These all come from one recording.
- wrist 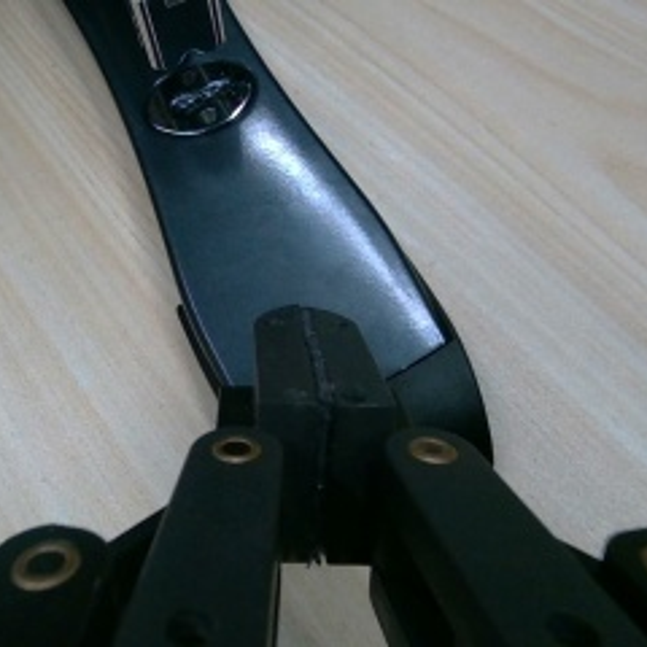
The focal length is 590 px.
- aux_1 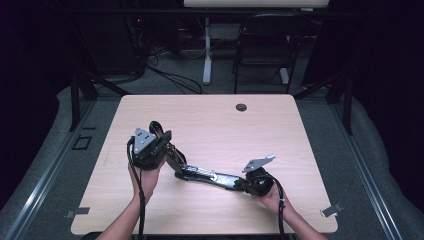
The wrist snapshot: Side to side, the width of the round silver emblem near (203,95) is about 2.5 cm.
